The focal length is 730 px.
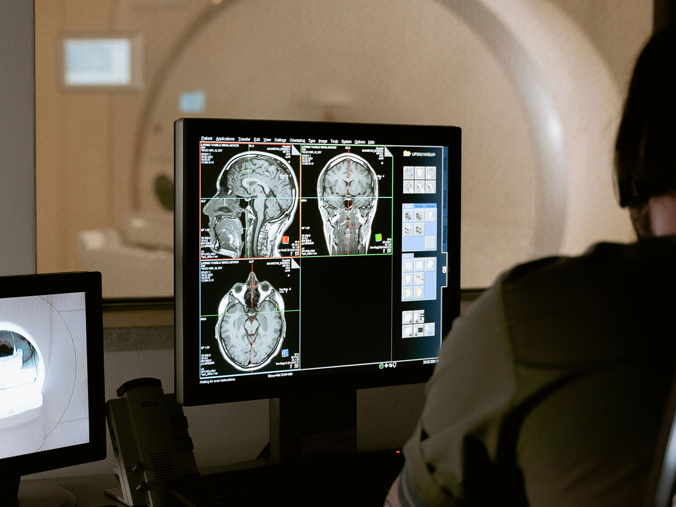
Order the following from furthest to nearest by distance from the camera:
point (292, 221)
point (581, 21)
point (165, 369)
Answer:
point (581, 21) > point (165, 369) > point (292, 221)

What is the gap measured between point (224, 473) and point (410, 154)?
0.68 meters

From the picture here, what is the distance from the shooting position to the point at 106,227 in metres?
1.51

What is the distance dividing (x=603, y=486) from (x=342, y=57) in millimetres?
1263

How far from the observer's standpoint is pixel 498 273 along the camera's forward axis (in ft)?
5.87

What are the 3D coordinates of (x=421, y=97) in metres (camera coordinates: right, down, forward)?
(0.19, -0.37, 1.72)

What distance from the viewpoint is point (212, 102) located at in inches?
61.6

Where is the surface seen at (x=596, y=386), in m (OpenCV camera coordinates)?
(0.20, 0.10, 0.56)

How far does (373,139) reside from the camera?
136 cm

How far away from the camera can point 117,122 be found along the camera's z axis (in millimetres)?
1504

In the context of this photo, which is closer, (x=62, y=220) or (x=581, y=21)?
(x=62, y=220)

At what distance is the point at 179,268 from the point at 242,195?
17 centimetres

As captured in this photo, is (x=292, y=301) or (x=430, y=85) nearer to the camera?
(x=292, y=301)

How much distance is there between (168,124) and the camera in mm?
1532

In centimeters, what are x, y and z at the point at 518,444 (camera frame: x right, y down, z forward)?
(15, 15, 60)

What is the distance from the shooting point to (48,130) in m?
1.46

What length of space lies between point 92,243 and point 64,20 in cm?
45

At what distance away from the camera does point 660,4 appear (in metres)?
1.92

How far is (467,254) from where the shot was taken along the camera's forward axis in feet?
5.81

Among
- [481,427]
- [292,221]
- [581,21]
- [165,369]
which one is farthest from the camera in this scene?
[581,21]

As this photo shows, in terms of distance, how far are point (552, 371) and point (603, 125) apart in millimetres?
1468

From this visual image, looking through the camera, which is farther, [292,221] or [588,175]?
[588,175]

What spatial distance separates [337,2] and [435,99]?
0.32 m
